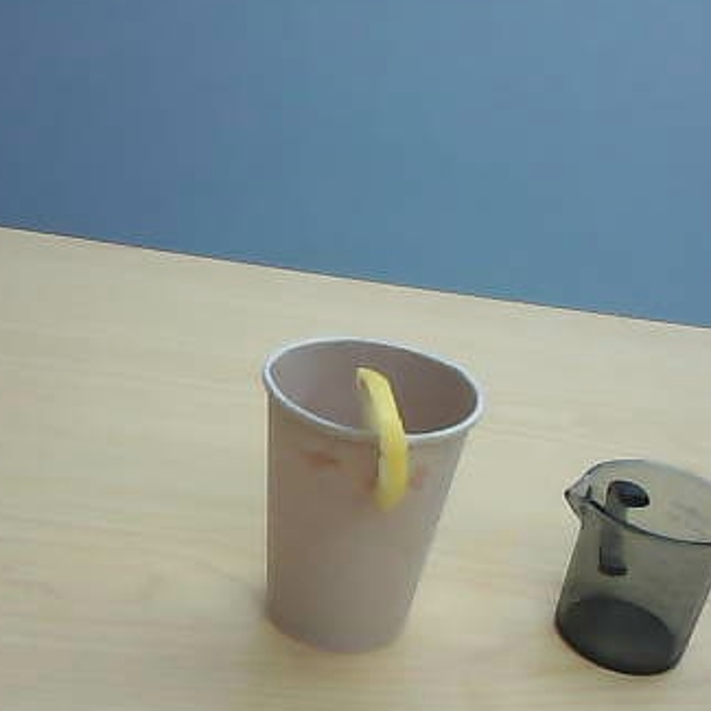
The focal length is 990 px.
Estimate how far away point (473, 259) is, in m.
0.701
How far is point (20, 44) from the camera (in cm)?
63.0
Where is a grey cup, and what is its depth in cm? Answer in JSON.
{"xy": [646, 563], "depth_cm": 33.9}
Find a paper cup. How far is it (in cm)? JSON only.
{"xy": [364, 491], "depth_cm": 30.3}
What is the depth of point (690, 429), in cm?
56.6
